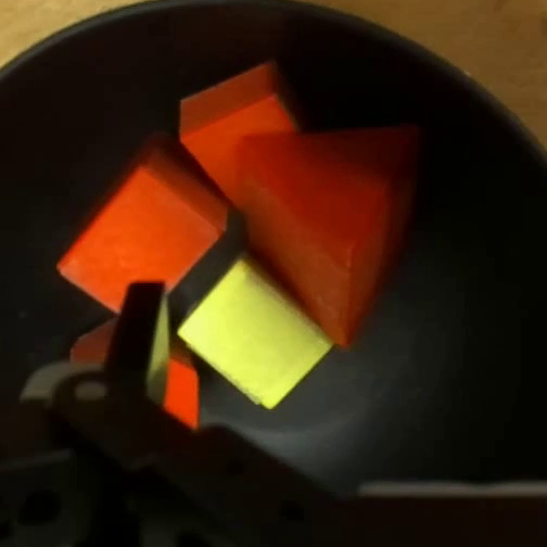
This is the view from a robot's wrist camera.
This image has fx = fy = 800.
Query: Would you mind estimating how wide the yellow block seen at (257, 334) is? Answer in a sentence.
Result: From the image, the width of the yellow block seen at (257, 334) is estimated at 3.6 cm.
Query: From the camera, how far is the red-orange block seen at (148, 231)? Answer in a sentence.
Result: The depth of the red-orange block seen at (148, 231) is 20.5 cm.
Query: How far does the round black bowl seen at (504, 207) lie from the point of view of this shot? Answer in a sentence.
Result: The round black bowl seen at (504, 207) sits 19.3 cm from the camera.
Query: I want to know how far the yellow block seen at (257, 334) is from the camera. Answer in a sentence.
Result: The yellow block seen at (257, 334) lies at roughly 21.3 cm from the camera.
